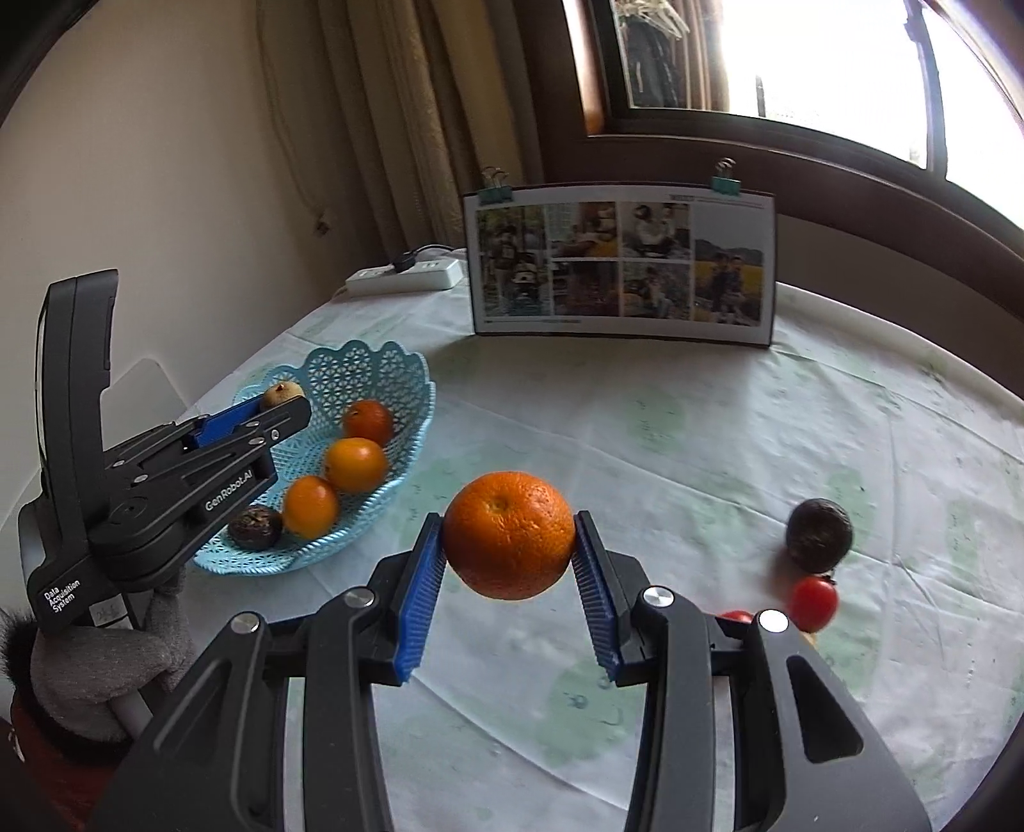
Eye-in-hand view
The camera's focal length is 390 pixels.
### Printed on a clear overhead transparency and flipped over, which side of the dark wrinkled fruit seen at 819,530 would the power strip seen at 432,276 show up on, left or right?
right

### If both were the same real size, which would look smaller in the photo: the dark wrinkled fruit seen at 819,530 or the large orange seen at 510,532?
the dark wrinkled fruit

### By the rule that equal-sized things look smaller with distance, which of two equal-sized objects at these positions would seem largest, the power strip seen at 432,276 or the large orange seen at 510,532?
the large orange

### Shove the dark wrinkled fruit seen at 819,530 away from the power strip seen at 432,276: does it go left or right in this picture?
right

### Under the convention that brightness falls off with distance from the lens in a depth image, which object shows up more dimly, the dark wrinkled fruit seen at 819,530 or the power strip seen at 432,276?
the power strip

